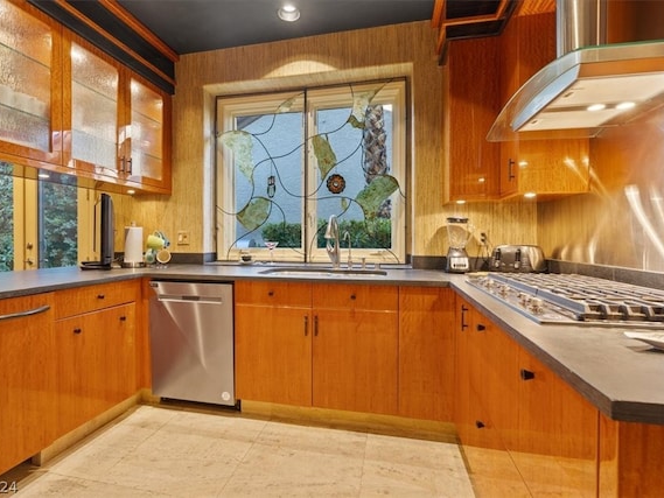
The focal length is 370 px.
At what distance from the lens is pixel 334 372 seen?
217 cm

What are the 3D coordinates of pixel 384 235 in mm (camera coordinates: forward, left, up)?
(2849, -393, 107)

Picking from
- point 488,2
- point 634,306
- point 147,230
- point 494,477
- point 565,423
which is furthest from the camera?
point 147,230

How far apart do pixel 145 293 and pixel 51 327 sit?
672mm

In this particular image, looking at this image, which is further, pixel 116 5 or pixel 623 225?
pixel 116 5

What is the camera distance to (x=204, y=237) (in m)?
2.95

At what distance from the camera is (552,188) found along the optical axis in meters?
2.00

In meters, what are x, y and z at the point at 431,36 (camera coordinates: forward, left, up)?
(2.55, -0.67, 1.44)

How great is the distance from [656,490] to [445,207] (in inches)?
83.5

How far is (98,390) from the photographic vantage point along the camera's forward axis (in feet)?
6.68

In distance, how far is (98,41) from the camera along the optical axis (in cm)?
226

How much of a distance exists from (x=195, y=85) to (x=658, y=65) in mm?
2843

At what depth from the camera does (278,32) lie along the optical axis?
8.63 feet

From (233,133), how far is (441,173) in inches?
66.8

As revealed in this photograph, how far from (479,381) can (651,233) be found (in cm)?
92

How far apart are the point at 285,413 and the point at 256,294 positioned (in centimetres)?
76

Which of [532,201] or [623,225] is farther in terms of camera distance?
[532,201]

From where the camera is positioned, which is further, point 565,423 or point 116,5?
point 116,5

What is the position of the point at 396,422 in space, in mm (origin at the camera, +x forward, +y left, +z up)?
(2182, -369, -1009)

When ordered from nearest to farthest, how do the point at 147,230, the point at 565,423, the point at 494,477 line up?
the point at 565,423
the point at 494,477
the point at 147,230

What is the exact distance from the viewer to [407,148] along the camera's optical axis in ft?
9.17

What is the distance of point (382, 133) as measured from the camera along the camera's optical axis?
2852 millimetres

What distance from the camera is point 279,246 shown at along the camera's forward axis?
3.01 m
